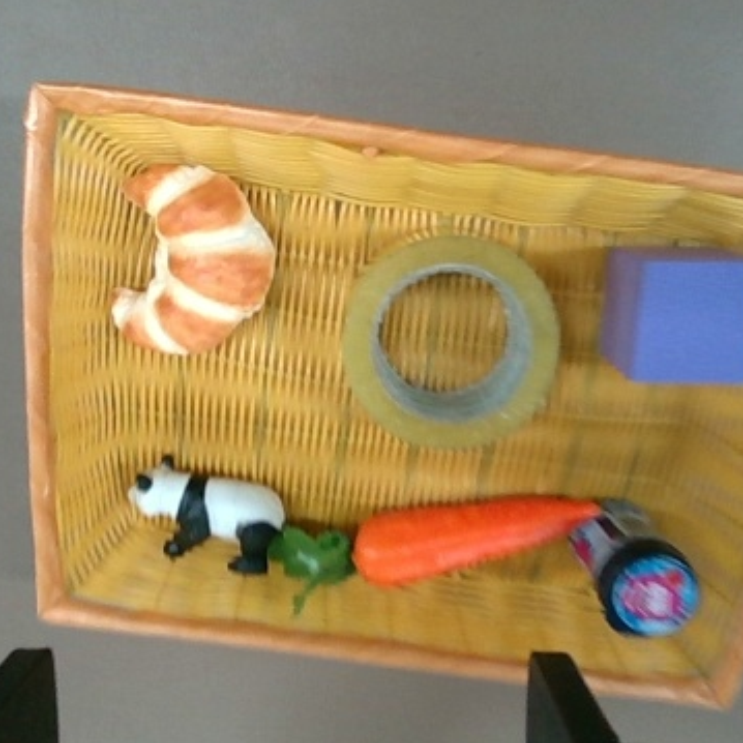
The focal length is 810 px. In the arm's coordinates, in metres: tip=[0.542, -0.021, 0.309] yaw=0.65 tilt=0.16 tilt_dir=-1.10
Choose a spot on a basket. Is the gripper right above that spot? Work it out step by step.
Basket: pixel (263, 408)
Where the gripper would land: (338, 373)
Offset right in the image: about -0.044 m
Offset up in the image: about -0.021 m
Image right, in the arm's axes = (cos(yaw), sin(yaw)) = (cos(0.65), sin(0.65)) = (0.796, 0.605)
Image up, in the arm's axes = (-sin(yaw), cos(yaw)) = (-0.605, 0.796)
Move = offset right * image right + offset up * image up = -0.044 * (0.796, 0.605) + (-0.021) * (-0.605, 0.796) = (-0.022, -0.043) m
Goal = tip + move = (0.542, -0.021) + (-0.022, -0.043) = (0.520, -0.064) m
Distance to move = sqrt((-0.022)^2 + (-0.043)^2) = 0.048 m
Lined up (within 0.02 m)? 0.048 >= 0.02, so no
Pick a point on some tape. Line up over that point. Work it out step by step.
Tape: pixel (481, 412)
Where the gripper would land: (338, 373)
Offset right in the image: about 0.077 m
Offset up in the image: about -0.013 m
Image right, in the arm's axes = (cos(yaw), sin(yaw)) = (cos(0.65), sin(0.65)) = (0.796, 0.605)
Image up, in the arm's axes = (-sin(yaw), cos(yaw)) = (-0.605, 0.796)
Move = offset right * image right + offset up * image up = 0.077 * (0.796, 0.605) + (-0.013) * (-0.605, 0.796) = (0.069, 0.036) m
Goal = tip + move = (0.542, -0.021) + (0.069, 0.036) = (0.611, 0.015) m
Distance to move = sqrt(0.069^2 + 0.036^2) = 0.078 m
Lined up before moving (within 0.02 m)? 0.078 >= 0.02, so no
